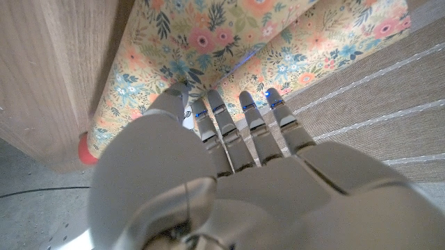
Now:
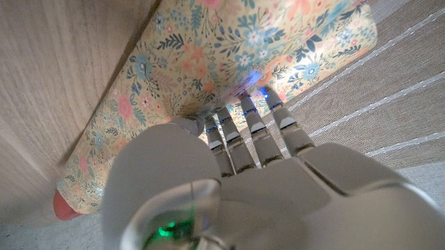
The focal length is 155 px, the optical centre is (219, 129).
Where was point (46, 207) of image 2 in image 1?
[71, 145]
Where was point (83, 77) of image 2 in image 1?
out of view
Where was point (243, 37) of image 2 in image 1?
out of view
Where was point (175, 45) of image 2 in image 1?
out of view
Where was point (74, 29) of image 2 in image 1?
out of view
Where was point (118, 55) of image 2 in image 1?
out of view
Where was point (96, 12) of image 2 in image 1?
out of view
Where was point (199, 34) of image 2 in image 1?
out of view
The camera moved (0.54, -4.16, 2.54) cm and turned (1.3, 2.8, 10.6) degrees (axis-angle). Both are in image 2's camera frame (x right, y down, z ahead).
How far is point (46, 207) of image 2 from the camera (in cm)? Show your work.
Match in image 1: (71, 145)
Lens distortion: small, but non-square pixels can throw off triangulation
Depth ≈ 32.6 cm
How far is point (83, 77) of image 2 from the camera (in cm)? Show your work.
Match in image 1: out of view, so can't triangulate
Depth ≈ 12.6 cm
